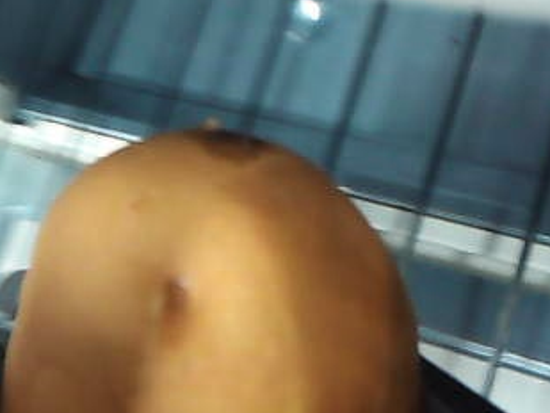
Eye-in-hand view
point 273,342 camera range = 8.6 centimeters
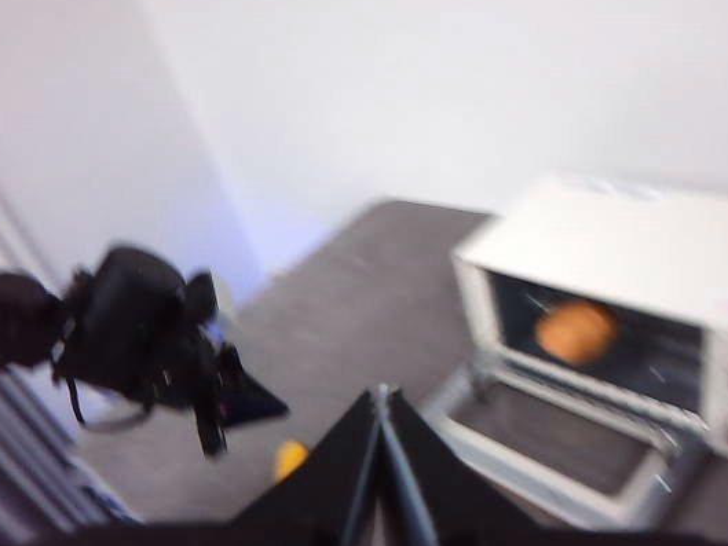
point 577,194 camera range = 75.3 centimeters
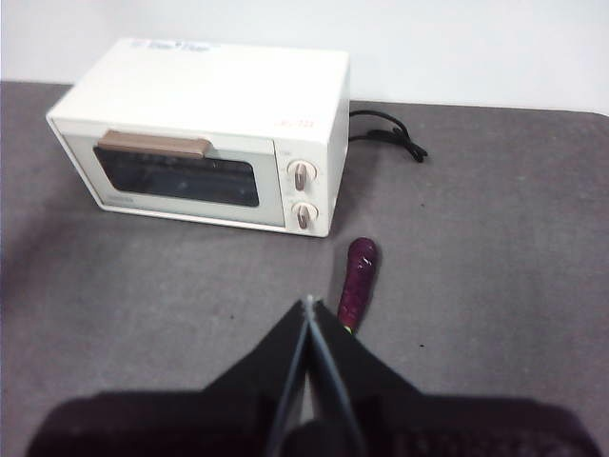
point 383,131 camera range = 80.9 centimeters
